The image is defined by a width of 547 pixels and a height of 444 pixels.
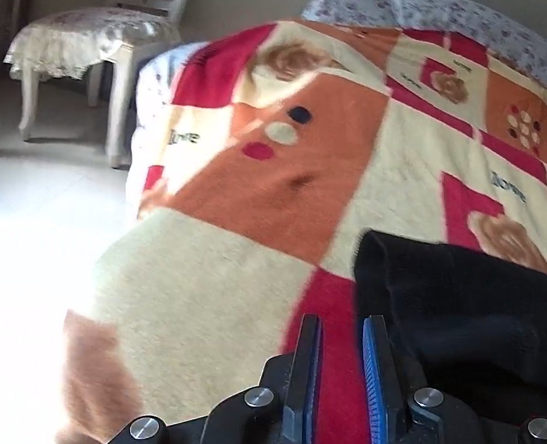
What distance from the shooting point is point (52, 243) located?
884 mm

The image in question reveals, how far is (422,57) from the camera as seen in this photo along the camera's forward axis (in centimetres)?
83.7

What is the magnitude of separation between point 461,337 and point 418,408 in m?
0.07

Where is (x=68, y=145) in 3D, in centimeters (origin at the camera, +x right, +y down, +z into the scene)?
(-79.7, -29.4, 125.5)

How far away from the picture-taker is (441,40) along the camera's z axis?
35.59 inches

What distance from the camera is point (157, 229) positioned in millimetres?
196

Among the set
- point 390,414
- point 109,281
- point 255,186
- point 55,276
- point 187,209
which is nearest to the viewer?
point 390,414

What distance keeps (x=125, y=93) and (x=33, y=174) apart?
1.385 ft

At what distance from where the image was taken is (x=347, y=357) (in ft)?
0.50

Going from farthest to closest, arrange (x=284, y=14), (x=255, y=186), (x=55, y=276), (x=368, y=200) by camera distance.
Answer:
(x=284, y=14)
(x=55, y=276)
(x=368, y=200)
(x=255, y=186)

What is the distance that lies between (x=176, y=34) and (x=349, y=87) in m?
1.05

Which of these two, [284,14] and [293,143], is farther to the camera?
[284,14]

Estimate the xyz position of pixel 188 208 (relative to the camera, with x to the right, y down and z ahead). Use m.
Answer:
(-0.051, -0.008, 0.218)

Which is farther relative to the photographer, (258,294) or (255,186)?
(255,186)

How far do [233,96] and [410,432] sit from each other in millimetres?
535

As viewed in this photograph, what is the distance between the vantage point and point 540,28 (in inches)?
41.88

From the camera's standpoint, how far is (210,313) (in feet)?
0.52

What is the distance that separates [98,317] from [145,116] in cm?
55.7

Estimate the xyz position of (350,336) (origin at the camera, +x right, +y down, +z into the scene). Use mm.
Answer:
(34, 53, 164)

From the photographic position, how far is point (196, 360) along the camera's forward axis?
139 millimetres

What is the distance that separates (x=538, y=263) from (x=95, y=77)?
1724 mm

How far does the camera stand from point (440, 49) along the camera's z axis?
87.7 cm

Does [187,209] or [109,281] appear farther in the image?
[187,209]
